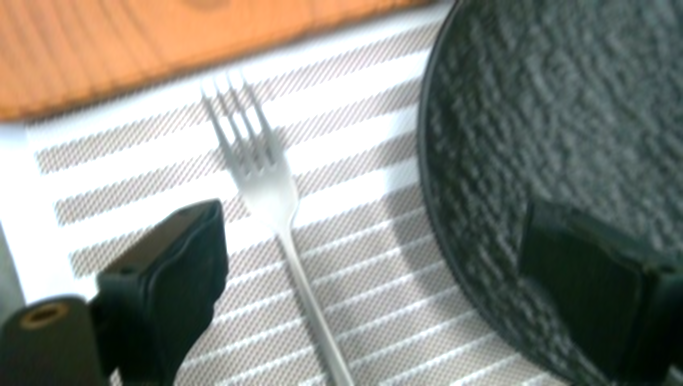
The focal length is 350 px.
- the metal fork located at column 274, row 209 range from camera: 5.9 inches
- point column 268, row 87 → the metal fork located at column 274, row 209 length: 2.2 inches
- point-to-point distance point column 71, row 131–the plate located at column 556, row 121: 8.3 inches
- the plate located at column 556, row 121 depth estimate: 6.1 inches
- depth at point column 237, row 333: 5.8 inches
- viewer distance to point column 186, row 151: 5.9 inches
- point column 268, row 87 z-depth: 6.1 inches
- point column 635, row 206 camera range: 6.2 inches
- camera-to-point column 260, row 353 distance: 5.8 inches
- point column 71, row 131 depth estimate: 5.7 inches
